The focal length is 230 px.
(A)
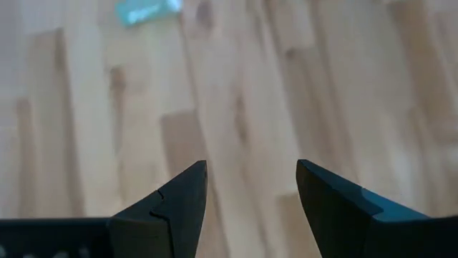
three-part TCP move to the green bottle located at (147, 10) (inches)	left 4.0, up 3.4 and forward 6.7
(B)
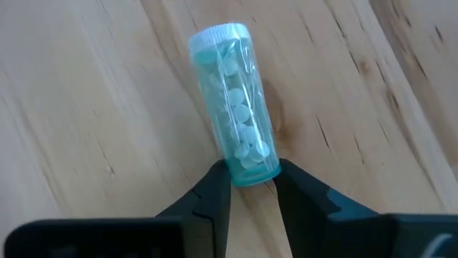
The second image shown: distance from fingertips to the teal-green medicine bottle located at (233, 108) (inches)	1.4
